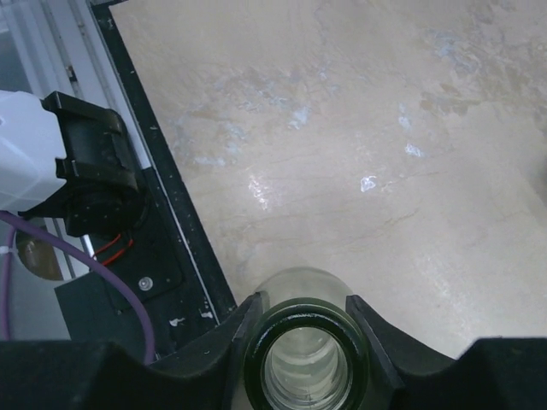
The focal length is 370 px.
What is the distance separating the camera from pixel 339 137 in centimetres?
42.0

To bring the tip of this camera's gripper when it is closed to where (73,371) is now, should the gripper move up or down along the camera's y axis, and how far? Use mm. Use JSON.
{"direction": "up", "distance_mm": 23}

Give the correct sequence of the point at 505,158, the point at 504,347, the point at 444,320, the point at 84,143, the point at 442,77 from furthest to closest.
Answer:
the point at 442,77
the point at 505,158
the point at 444,320
the point at 84,143
the point at 504,347

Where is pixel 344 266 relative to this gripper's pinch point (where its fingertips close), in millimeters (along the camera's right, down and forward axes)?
(62, 27, 238)

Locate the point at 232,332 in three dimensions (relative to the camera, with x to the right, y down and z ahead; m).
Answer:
(-0.010, 0.033, 0.097)

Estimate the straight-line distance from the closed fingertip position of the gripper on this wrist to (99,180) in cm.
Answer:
18.8

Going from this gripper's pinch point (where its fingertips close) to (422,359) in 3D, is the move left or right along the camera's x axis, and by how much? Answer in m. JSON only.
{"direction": "right", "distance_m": 0.018}

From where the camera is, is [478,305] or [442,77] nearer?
[478,305]

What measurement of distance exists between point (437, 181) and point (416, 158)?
0.035m

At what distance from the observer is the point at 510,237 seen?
0.382m

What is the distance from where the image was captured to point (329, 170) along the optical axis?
1.348ft

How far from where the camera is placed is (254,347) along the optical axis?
9.7cm

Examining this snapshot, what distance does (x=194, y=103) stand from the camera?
1.434 feet

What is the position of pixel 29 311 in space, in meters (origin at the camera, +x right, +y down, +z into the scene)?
(-0.232, 0.102, 0.377)

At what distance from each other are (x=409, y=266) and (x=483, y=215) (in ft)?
0.341

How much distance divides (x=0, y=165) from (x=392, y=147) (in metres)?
0.350

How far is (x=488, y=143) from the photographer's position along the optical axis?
16.21 inches

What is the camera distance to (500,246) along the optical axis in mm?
381

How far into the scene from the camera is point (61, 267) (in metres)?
0.383

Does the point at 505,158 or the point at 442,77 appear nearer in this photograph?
the point at 505,158

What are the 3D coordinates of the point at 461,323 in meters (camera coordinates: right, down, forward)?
(0.195, 0.122, 0.362)

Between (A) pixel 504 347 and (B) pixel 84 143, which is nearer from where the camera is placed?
(A) pixel 504 347

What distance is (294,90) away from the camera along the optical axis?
1.435ft

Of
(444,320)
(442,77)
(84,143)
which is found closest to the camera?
(84,143)

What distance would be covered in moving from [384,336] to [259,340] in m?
0.032

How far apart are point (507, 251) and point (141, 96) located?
44.5 cm

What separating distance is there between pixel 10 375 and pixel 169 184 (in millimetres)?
391
